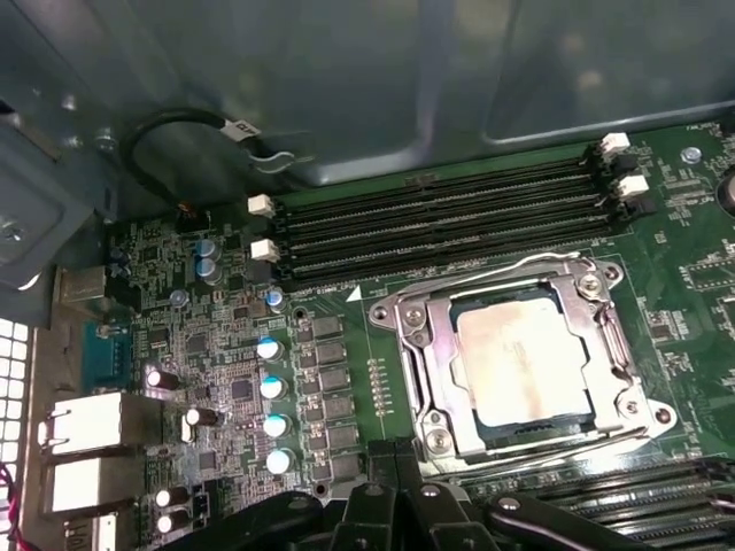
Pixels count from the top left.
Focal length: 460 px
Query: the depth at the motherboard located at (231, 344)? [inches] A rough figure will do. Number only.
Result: 7
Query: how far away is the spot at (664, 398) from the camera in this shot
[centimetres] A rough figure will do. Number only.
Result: 17
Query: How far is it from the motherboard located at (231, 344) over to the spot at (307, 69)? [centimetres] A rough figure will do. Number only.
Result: 11
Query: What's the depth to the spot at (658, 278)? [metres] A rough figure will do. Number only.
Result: 0.18
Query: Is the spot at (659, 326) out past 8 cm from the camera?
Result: yes
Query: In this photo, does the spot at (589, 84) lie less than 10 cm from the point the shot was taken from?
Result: no
